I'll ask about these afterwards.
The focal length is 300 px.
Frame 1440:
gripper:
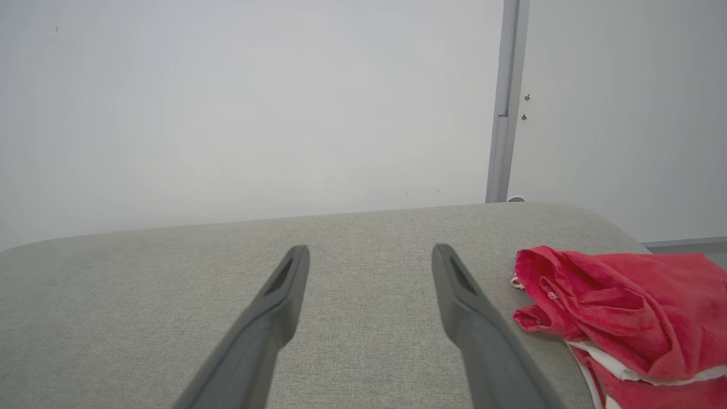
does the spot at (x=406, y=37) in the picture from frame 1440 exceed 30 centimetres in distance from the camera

Yes

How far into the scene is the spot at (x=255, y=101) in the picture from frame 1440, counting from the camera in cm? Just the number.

56.3

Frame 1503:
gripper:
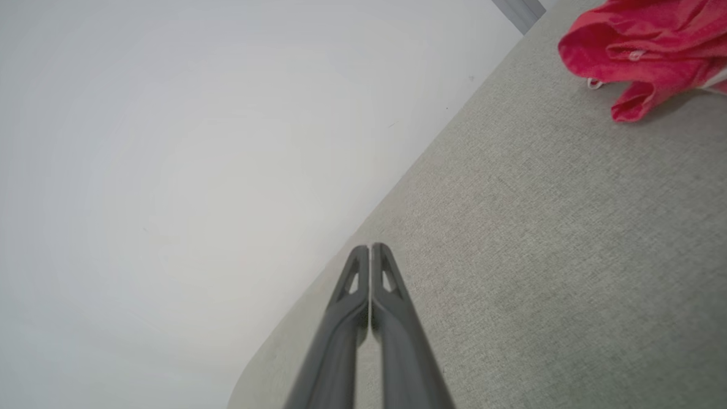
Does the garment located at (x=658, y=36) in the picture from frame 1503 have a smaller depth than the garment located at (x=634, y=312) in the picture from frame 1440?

Yes

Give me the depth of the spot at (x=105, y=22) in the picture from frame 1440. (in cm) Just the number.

49.0

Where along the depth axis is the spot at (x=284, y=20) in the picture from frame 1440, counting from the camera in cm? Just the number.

50.1

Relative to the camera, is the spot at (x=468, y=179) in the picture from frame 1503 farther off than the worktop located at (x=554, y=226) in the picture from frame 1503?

Yes

